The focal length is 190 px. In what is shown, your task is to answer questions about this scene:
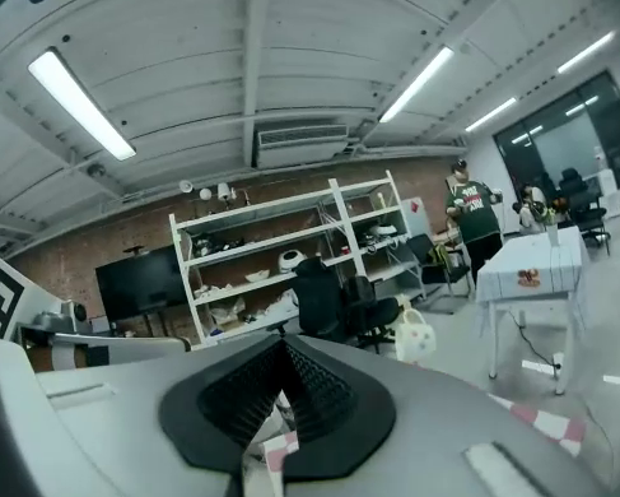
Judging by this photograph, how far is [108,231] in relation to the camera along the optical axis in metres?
1.946

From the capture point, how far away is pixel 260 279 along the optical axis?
6.812 ft

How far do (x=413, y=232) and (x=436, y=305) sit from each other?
3.468ft

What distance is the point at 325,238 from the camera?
2.895 meters

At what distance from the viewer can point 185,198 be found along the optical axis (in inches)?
93.13

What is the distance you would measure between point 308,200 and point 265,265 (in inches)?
41.03

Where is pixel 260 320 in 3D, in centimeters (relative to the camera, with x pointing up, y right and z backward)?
(-80.5, -53.9, -202.3)

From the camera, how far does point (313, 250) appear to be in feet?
9.172

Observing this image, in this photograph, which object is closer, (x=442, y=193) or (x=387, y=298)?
(x=387, y=298)

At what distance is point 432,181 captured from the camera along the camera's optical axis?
387.9cm

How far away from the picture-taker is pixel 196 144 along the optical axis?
193.7 cm

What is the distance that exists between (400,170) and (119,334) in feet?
18.200

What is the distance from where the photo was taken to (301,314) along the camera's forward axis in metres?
1.831

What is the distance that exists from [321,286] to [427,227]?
2104 mm

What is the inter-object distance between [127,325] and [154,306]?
0.788 meters

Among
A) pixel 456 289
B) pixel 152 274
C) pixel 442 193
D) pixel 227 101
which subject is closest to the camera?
pixel 227 101

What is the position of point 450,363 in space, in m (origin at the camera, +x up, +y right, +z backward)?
(-0.955, 1.189, -1.319)

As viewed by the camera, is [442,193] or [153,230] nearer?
[153,230]

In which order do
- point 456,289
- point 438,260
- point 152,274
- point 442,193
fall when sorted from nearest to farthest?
point 152,274 → point 438,260 → point 456,289 → point 442,193

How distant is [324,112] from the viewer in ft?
6.603

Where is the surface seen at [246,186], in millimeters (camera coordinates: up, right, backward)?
(912, -924, -2645)

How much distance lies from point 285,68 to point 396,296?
10.104 feet

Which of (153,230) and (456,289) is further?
(456,289)
